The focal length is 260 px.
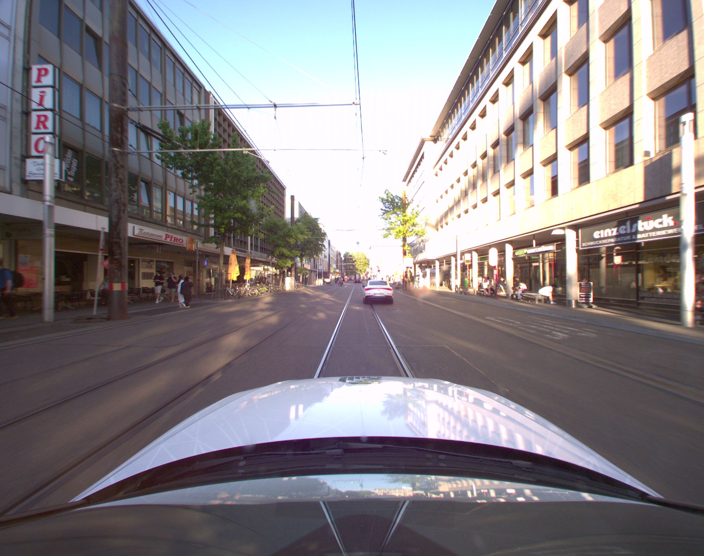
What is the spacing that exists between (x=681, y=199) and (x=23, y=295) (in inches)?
888

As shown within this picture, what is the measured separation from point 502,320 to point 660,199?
241 inches

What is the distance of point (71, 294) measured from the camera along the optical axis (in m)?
10.9

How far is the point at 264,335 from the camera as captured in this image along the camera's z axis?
7.26 m

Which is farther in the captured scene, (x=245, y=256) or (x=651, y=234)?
(x=245, y=256)

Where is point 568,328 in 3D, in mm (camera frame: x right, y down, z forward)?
(6352, 1541, 7890)

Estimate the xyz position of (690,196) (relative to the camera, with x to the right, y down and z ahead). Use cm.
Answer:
(938, -222, 742)

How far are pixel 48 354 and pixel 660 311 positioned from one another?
62.8 ft

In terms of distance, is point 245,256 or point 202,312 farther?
point 245,256

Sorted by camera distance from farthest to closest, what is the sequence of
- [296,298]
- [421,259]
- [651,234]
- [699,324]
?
[421,259]
[296,298]
[651,234]
[699,324]

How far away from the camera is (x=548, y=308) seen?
37.8 feet

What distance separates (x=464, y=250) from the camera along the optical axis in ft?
78.9

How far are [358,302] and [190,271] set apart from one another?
572 inches

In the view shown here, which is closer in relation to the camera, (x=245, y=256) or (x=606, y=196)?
(x=606, y=196)

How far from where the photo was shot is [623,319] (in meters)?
8.44

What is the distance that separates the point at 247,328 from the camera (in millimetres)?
8448

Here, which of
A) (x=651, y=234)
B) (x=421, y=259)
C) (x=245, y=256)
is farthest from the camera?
(x=421, y=259)

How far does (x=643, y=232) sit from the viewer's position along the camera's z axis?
9293 millimetres

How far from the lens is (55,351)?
5.46 metres

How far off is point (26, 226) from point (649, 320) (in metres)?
22.0

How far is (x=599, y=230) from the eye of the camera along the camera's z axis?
10.9m

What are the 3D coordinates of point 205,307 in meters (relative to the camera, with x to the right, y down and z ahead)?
(-7.71, 1.58, 13.38)

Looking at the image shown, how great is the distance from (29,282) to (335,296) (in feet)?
56.2
